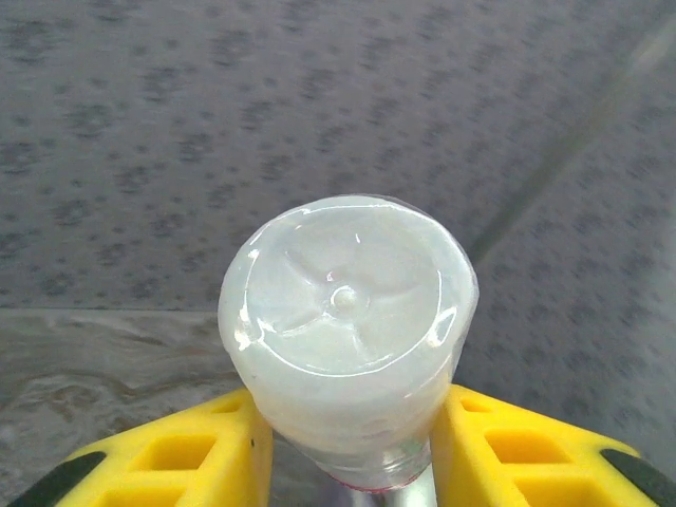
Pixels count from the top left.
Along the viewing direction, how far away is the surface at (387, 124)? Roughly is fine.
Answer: 62 centimeters
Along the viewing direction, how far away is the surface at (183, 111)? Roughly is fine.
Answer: 49 centimeters
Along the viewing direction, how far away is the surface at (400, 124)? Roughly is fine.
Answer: 63 centimeters
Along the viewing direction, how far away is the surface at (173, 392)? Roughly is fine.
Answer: 58 centimeters
